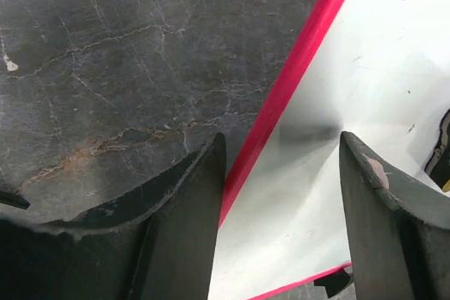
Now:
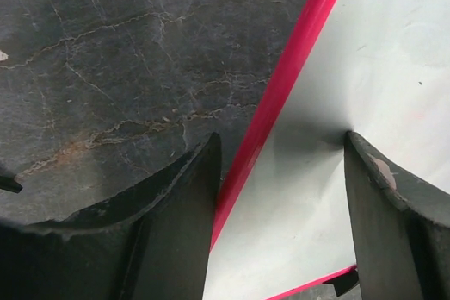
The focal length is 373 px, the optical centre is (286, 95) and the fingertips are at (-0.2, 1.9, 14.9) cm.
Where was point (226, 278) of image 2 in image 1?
[221, 275]
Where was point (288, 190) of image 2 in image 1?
[285, 189]
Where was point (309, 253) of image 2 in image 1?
[300, 251]
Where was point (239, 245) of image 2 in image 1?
[234, 243]
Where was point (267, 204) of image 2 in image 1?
[263, 203]
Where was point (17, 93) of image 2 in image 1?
[26, 102]
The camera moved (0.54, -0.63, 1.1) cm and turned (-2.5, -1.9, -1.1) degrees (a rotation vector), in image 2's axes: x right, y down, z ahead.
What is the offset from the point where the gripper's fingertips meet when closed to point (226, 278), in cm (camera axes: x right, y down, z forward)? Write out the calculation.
Match in image 1: (221, 275)
Lens distortion: small
Without the rotation = (221, 275) rotated by (2.5, 1.9, 1.1) degrees = (232, 253)
Shift in y = 253 - 278 = -25 px
Pixels from centre = 253 - 95 = 158 px
Depth = (focal length × move down - pixels from centre × move ahead) / shift = (373 × (-0.63) - 158 × 1.1) / (-25) = (-234.99 - 173.8) / (-25) = -408.79 / (-25) = 16.4 cm
Right of the camera = (x - centre x) × depth / focal length = (226 - 286) × 16.4 / 373 = -2.6 cm
Down from the camera = (y - centre y) × depth / focal length = (278 - 95) × 16.4 / 373 = 8.0 cm
Offset = (right, down, depth) - fingertips = (-2.6, 8.0, 16.4) - (-0.2, 1.9, 14.9) = (-2.4, 6.1, 1.5) cm
Between the fingers? no
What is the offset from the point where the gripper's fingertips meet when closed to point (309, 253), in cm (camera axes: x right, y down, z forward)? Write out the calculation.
Match in image 1: (300, 251)
Lens distortion: small
Without the rotation = (300, 251) rotated by (2.5, 1.9, 1.1) degrees = (309, 233)
Shift in y = 233 - 253 = -20 px
Pixels from centre = 233 - 95 = 138 px
Depth = (focal length × move down - pixels from centre × move ahead) / shift = (373 × (-0.63) - 138 × 1.1) / (-20) = (-234.99 - 151.8) / (-20) = -386.79 / (-20) = 19.3 cm
Right of the camera = (x - centre x) × depth / focal length = (309 - 286) × 19.3 / 373 = 1.2 cm
Down from the camera = (y - centre y) × depth / focal length = (253 - 95) × 19.3 / 373 = 8.2 cm
Offset = (right, down, depth) - fingertips = (1.2, 8.2, 19.3) - (-0.2, 1.9, 14.9) = (1.4, 6.3, 4.4) cm
Between the fingers? no
